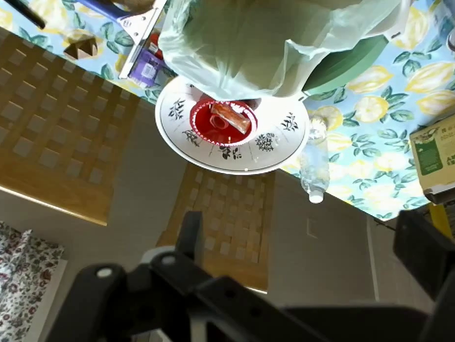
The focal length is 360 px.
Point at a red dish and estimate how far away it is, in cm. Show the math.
Position in the image: (214, 129)
Endpoints: (189, 118), (257, 127)
Size in the image = √((257 - 189)² + (127 - 118)²) = 69 px
True size ≈ 15.4 cm
Distance = focal length × true size / size in the image = 360 × 15.4 / 69 = 80.3 cm
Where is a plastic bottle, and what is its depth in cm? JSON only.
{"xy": [315, 162], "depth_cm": 82.6}
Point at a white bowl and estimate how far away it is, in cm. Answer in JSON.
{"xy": [170, 124], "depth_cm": 81.1}
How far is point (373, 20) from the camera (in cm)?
37.0
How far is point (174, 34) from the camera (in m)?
0.435
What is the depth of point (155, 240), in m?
1.518
